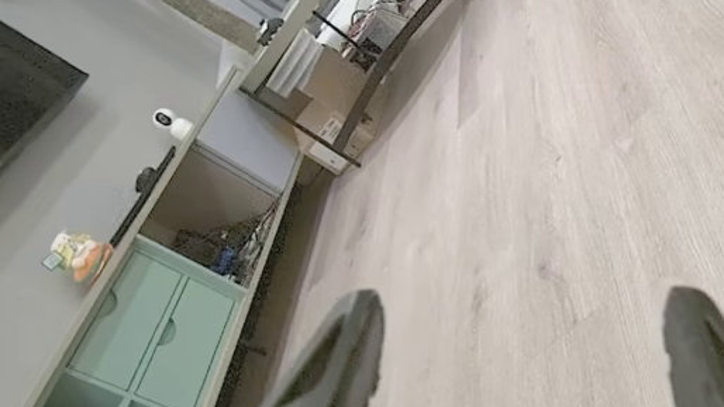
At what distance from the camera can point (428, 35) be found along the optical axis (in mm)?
2706

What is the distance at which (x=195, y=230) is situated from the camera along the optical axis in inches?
103.94

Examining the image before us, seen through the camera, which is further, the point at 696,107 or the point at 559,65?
the point at 559,65

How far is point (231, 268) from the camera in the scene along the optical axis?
90.69 inches

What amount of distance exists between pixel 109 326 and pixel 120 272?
16.2cm

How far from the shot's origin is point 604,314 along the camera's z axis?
34.62 inches

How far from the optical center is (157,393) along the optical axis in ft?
5.80

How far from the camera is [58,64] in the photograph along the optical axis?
282.0 centimetres

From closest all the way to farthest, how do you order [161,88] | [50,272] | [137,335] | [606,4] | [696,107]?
[696,107]
[606,4]
[137,335]
[50,272]
[161,88]

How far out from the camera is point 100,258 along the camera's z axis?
222.7cm

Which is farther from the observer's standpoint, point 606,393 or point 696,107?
point 696,107

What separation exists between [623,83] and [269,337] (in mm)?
1522

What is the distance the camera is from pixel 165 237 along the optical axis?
261.4 cm

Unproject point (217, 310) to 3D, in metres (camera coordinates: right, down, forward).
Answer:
(-0.374, 0.290, 2.027)

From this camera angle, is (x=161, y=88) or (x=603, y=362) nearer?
(x=603, y=362)

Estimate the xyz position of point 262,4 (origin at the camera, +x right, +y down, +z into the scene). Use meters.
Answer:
(-0.493, -1.023, 3.821)

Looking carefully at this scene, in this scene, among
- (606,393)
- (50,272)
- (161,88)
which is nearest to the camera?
(606,393)

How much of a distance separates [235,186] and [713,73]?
1800 mm

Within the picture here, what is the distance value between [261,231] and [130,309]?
0.60m

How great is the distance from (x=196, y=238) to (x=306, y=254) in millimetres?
407

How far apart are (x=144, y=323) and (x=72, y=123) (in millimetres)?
1116

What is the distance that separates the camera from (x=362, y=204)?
2215 millimetres

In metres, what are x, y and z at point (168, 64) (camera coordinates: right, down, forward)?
(-0.793, -0.588, 3.208)
